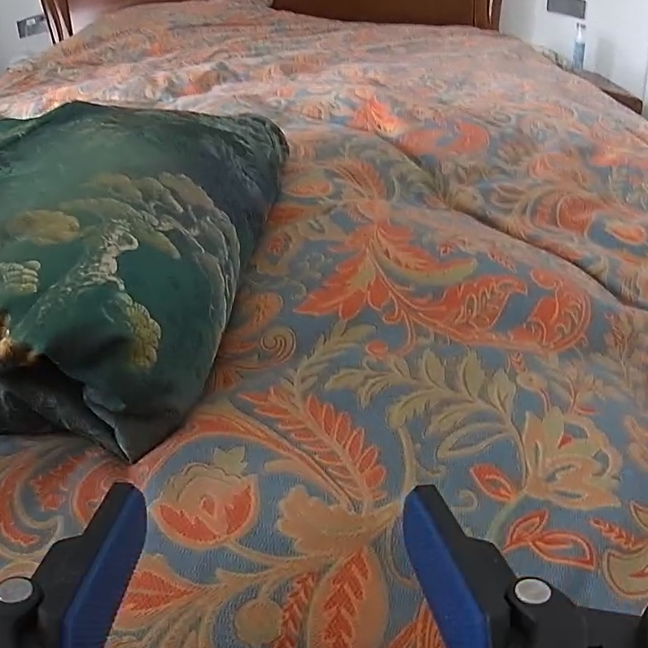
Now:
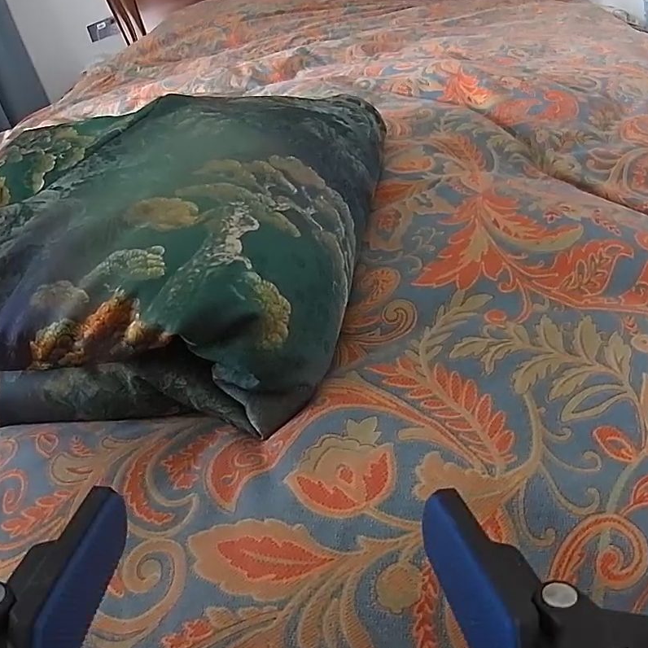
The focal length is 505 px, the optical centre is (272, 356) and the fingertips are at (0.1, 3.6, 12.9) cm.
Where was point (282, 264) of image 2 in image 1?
[157, 286]
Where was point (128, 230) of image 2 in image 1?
[9, 242]
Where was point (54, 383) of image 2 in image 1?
out of view
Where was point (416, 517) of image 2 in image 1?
[277, 552]
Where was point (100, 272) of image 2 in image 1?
out of view
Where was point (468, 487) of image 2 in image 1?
[334, 524]
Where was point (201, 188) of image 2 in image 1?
[85, 203]
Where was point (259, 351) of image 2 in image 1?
[126, 374]
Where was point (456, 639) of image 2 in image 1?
out of view
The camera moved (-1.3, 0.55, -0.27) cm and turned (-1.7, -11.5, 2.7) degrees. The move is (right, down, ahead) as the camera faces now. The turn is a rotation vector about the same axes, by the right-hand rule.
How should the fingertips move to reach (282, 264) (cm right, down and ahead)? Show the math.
Same point in image 1: (157, 286)
Lens distortion: too large to triangulate
Depth ≈ 22.8 cm
Right of the camera = (x - centre x) · depth / focal length = (282 - 272) · 22.8 / 505 = 0.5 cm
Down from the camera = (y - centre y) · depth / focal length = (264 - 356) · 22.8 / 505 = -4.2 cm
From the fingertips = (right, down, depth) - fingertips = (0.5, -4.2, 22.8) - (0.1, 3.6, 12.9) = (0.4, -7.8, 9.9) cm
If I closed now, would that point be between the fingertips? no
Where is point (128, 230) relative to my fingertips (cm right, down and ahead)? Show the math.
Same point in image 1: (9, 242)
Lens distortion: too large to triangulate
Depth ≈ 22.9 cm
Right of the camera ≈ -6.9 cm
Down from the camera ≈ -6.0 cm
From the fingertips = (right, down, depth) - fingertips = (-6.9, -6.0, 22.9) - (0.1, 3.6, 12.9) = (-7.0, -9.6, 10.0) cm
If I closed now, would that point be between the fingertips? no
